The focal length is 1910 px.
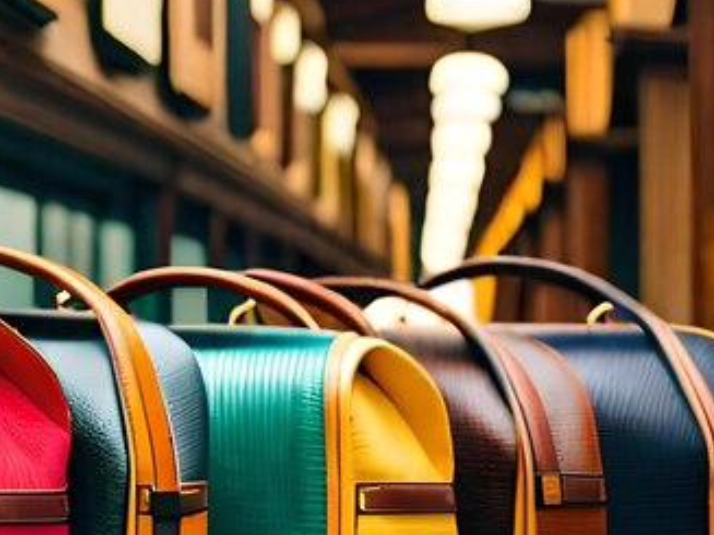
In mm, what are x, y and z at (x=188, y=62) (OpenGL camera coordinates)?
(-333, 406, -3780)

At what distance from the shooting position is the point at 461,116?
7060 mm

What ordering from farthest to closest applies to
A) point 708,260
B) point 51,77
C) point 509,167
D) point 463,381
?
1. point 509,167
2. point 708,260
3. point 51,77
4. point 463,381

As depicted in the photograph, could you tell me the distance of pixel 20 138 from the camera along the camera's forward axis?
3.06 meters

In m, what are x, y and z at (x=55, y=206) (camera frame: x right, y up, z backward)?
(-0.52, 0.11, -3.27)

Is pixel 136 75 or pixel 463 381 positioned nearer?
pixel 463 381

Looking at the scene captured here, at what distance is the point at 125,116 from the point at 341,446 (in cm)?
187

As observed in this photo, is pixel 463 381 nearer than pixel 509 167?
Yes

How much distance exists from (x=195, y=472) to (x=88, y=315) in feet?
0.53

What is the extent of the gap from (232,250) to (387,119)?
8.23 feet

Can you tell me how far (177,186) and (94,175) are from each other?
1.84ft

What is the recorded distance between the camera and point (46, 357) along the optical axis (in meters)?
1.58

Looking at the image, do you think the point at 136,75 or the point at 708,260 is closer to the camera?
the point at 136,75

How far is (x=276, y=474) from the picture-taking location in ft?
5.58

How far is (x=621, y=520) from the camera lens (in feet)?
6.62

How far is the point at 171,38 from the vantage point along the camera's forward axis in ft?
11.8

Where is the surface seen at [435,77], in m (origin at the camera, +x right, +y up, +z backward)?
(0.26, 0.63, -6.39)

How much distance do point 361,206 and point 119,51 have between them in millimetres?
3979

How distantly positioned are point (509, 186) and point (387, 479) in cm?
886

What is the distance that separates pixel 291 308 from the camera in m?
1.86

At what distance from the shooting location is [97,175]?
3508 mm

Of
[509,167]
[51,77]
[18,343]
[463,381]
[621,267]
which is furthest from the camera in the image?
[509,167]

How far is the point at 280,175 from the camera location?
5561mm
